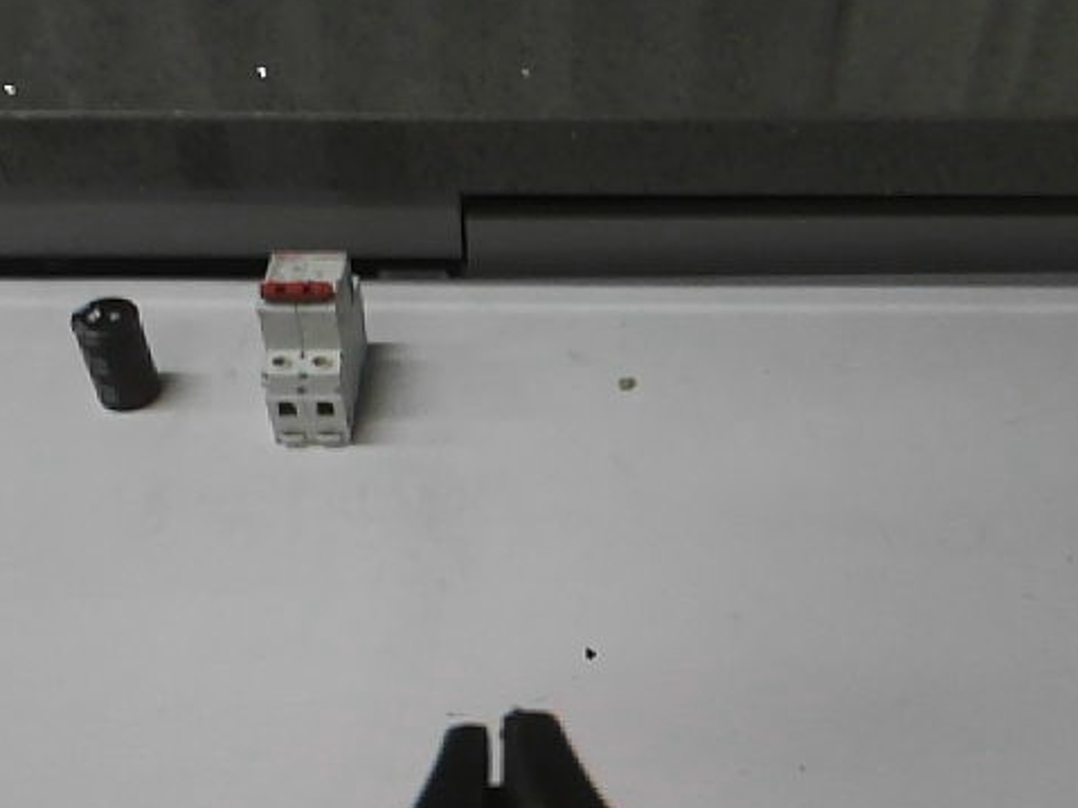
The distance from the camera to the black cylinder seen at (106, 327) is 502 millimeters.
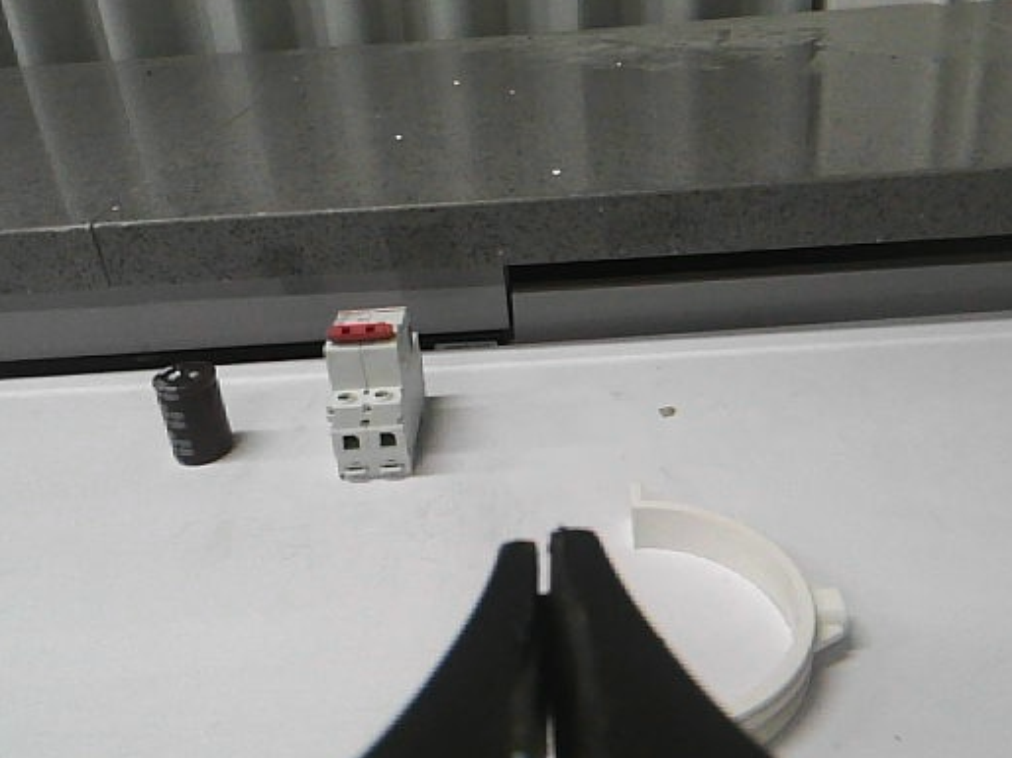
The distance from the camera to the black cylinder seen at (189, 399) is 480 millimeters.
